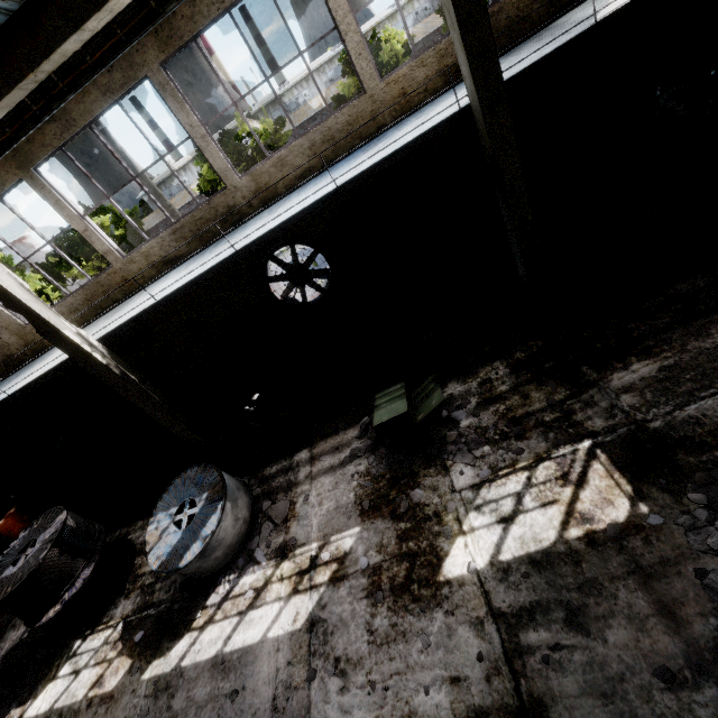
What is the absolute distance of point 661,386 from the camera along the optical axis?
545cm

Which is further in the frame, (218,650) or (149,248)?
(149,248)

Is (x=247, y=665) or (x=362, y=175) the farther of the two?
(x=362, y=175)

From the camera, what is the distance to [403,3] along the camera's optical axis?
39.2 m

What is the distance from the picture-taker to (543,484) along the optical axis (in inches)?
209

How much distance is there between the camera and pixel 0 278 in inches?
285

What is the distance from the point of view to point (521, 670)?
4062 mm

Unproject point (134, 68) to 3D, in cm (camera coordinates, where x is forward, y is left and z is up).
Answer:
(777, 487, 628)

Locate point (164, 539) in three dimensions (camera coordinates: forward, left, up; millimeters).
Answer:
(7152, 3878, -3587)

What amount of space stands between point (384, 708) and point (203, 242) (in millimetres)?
10516

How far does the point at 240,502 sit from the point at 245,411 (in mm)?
3769

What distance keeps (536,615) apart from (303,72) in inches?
2219

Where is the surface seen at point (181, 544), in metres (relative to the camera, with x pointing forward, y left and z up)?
(6.86, 3.40, -3.55)

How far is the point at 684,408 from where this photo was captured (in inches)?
200

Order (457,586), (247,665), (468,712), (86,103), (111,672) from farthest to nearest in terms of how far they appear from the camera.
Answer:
(86,103) → (111,672) → (247,665) → (457,586) → (468,712)

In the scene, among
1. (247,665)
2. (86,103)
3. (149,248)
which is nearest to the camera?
(247,665)

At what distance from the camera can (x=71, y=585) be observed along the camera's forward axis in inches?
304

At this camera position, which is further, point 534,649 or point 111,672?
point 111,672

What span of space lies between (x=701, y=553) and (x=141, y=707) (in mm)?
8522

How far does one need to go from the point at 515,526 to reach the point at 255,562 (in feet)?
15.8

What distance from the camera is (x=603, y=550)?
4.44m

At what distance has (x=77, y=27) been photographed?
16.9ft

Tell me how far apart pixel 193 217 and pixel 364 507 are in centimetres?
852
